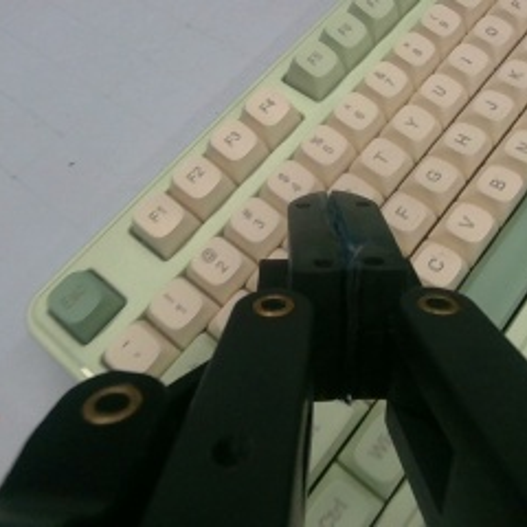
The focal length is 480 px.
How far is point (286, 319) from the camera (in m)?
0.075
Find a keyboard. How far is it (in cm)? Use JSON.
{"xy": [488, 113], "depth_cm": 17.4}
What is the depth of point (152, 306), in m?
0.150
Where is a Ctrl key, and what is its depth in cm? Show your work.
Position in the image: (84, 301)
Edge pixels: (61, 281), (104, 324)
Size in the image = √((104 − 61)² + (324 − 281)²) = 61 px
Real size ≈ 1.9 cm
Depth = focal length × real size ÷ size in the image = 480 × 1.9 ÷ 61 = 15.0 cm
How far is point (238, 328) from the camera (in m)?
0.073
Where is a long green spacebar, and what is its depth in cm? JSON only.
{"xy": [501, 279], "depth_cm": 15.0}
